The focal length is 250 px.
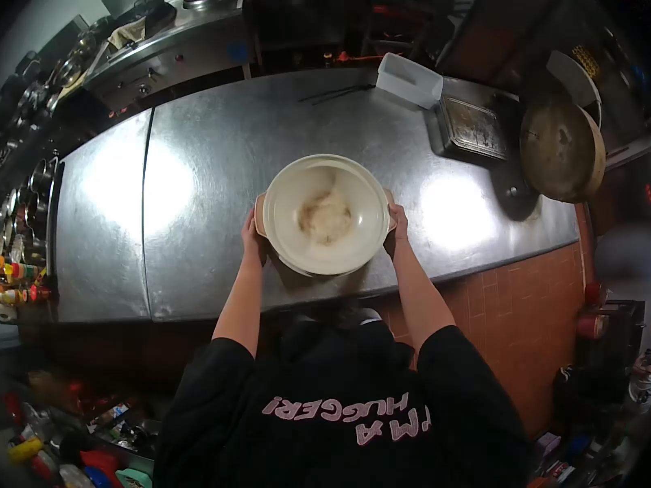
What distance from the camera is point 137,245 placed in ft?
1.997

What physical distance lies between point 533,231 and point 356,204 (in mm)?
748

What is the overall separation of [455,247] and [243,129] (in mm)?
724

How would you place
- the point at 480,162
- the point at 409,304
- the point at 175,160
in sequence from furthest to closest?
1. the point at 480,162
2. the point at 175,160
3. the point at 409,304

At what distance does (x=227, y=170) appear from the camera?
0.659 m

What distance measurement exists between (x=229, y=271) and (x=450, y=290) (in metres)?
1.565

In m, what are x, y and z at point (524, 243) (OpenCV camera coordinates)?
(0.750, -0.016, 0.716)

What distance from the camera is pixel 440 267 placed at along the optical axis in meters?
0.671

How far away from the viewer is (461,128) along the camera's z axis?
68.5 cm

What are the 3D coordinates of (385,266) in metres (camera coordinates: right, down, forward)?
(0.162, 0.059, 0.660)

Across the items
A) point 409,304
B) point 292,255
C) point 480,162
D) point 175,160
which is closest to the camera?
point 409,304

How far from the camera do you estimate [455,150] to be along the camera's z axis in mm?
727

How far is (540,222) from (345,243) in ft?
2.816

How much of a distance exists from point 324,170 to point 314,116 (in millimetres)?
260

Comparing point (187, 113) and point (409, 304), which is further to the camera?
point (187, 113)

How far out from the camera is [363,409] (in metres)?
0.272

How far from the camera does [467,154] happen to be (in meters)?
0.721

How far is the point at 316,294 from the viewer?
62.5 cm

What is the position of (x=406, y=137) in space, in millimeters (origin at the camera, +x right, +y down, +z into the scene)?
(268, -348, 736)

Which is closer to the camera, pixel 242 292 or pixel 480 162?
pixel 242 292

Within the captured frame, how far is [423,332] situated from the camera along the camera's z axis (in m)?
0.387

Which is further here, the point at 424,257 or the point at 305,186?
the point at 424,257

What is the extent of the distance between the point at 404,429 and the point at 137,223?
2.746 feet
